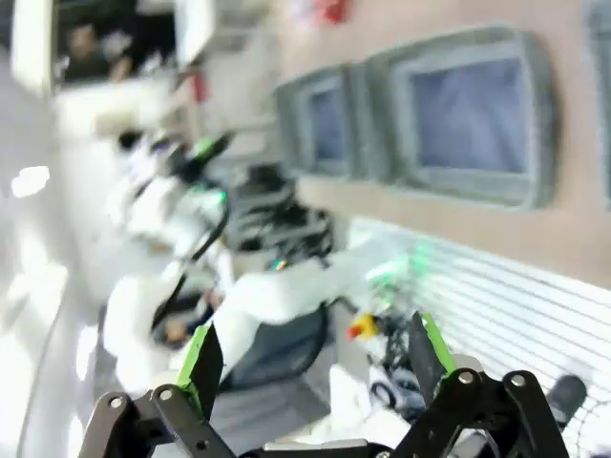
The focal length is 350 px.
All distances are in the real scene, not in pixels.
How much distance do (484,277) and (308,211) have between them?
204.1cm

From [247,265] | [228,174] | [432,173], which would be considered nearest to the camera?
[432,173]

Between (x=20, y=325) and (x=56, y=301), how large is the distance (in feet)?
3.529

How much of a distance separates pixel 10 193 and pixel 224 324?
3.541 metres

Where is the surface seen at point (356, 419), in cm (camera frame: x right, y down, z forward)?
(17.1, 58.9, 101.3)

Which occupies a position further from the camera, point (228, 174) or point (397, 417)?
point (228, 174)

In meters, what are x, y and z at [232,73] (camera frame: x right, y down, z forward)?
(-0.801, -1.833, 3.598)

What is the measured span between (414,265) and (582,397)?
0.511 meters

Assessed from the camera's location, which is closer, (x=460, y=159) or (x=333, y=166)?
(x=460, y=159)

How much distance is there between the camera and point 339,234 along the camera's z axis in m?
2.590

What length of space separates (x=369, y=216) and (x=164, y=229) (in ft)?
1.710

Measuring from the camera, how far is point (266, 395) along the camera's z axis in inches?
155.06

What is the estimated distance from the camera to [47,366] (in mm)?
2603

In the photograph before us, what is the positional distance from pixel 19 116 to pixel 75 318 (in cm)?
269.9

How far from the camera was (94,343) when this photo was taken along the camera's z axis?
13.323 ft

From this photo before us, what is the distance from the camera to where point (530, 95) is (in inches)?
11.55

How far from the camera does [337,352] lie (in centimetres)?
311.7

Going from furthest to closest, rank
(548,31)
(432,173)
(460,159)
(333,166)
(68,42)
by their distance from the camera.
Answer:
(68,42), (333,166), (432,173), (460,159), (548,31)

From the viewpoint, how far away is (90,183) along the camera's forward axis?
4.636 metres

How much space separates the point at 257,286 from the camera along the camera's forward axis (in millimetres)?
751

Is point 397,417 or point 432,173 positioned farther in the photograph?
point 397,417

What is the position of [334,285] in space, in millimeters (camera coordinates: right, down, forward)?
(75, 119, 837)

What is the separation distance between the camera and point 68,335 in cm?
343.2
